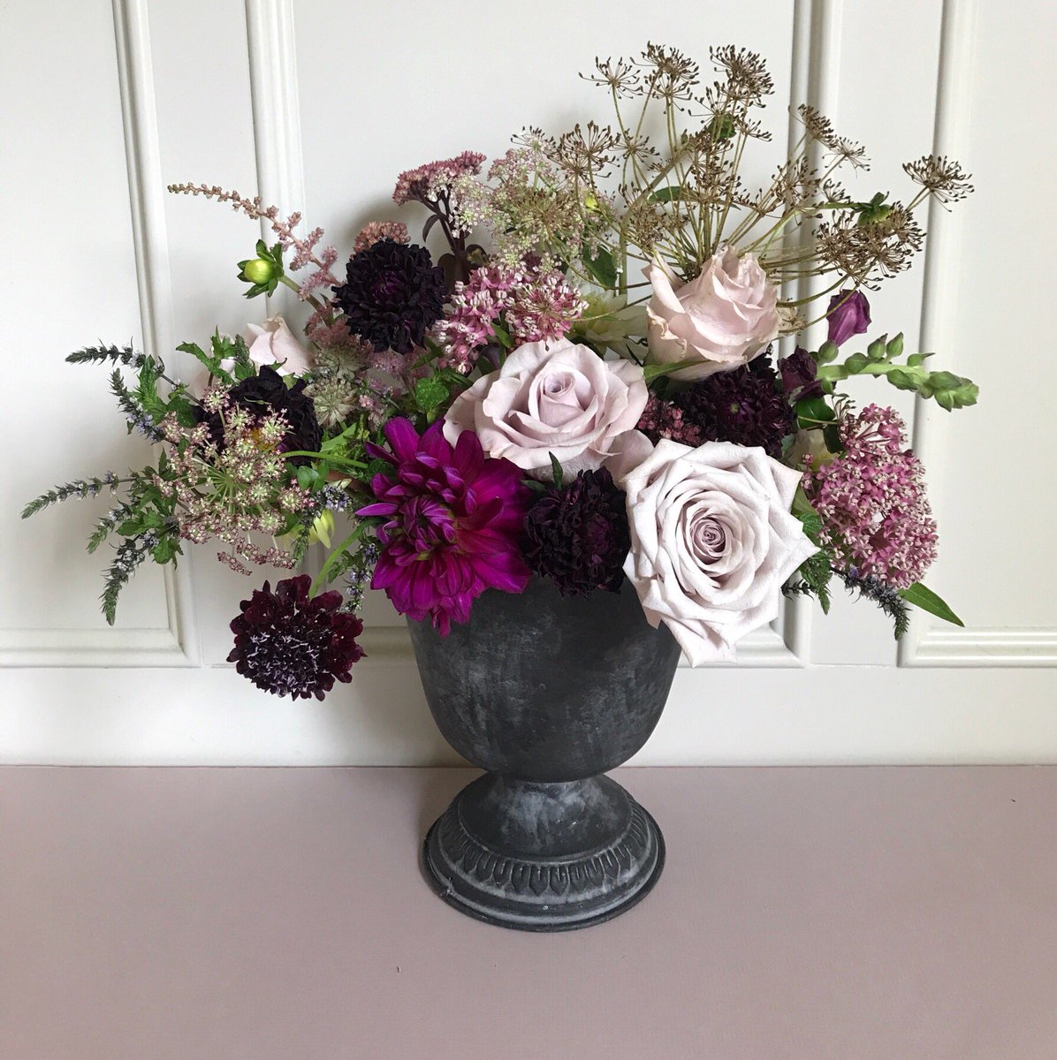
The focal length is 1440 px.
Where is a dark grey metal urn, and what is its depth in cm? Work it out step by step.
Location: (545, 753)
Edge pixels: (538, 928), (551, 585)
Size in the image = √((551 - 538)² + (928 - 585)²) = 343 px
Physical size ≈ 17.3 cm
Distance from the camera = focal length · physical size / size in the image = 1440 · 17.3 / 343 = 72.6 cm
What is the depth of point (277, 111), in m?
0.819
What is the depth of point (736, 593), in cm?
59.7
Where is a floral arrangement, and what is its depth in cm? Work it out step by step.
Location: (552, 388)
Edge pixels: (31, 509), (966, 191)
Size in the image = √((966 - 31)² + (509 - 191)²) = 988 px
Physical size ≈ 45.4 cm
Distance from the camera = focal length · physical size / size in the image = 1440 · 45.4 / 988 = 66.2 cm
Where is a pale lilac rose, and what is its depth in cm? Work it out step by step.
Location: (711, 542)
Edge pixels: (711, 443), (711, 662)
Size in the image = 662 - 443 = 219 px
Physical size ≈ 9.1 cm
Distance from the camera = focal length · physical size / size in the image = 1440 · 9.1 / 219 = 59.8 cm
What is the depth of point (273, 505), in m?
0.663
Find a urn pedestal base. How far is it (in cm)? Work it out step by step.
Location: (543, 851)
Edge pixels: (422, 853), (664, 851)
Size in the image = √((664 - 422)² + (853 - 851)²) = 242 px
Physical size ≈ 12.6 cm
Distance from the camera = focal length · physical size / size in the image = 1440 · 12.6 / 242 = 75.0 cm
